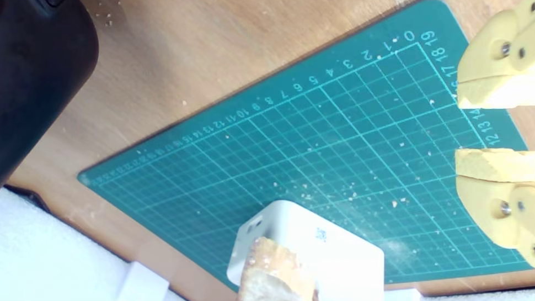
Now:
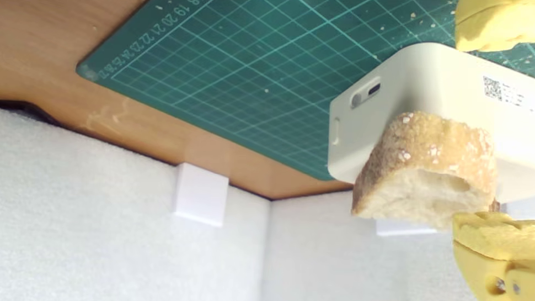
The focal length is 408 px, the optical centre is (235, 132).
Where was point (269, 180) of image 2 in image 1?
[204, 292]
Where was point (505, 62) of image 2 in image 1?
[333, 221]
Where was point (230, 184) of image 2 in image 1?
[170, 288]
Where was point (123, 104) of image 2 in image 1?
[101, 205]
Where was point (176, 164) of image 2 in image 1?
[129, 261]
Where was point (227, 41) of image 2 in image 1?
[175, 177]
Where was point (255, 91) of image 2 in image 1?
[191, 211]
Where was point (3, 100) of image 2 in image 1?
[17, 187]
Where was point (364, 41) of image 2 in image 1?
[253, 192]
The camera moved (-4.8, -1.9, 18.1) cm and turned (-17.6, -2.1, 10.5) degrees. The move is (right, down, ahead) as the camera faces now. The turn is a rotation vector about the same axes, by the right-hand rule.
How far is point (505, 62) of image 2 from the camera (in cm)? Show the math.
Match in image 1: (333, 221)
Lens distortion: small
Corrected for the turn = (333, 221) rotated by (17.6, 2.1, -10.5) degrees = (351, 74)
Parallax in x = 351 - 505 = -154 px
Pixels from centre = 351 - 235 = 116 px
Depth = (focal length · move right - pixels from centre · move ahead) / parallax = (408 · (-4.8) - 116 · 18.1) / (-154) = (-1958.4 - 2099.6) / (-154) = -4058 / (-154) = 26.4 cm
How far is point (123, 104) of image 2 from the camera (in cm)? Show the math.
Match in image 1: (101, 205)
Lens distortion: small
Corrected for the turn = (101, 205) rotated by (17.6, 2.1, -10.5) degrees = (123, 101)
Parallax in y = 101 - 104 = -3 px, too small to triangulate
Depth by eye ≈ 40.4 cm
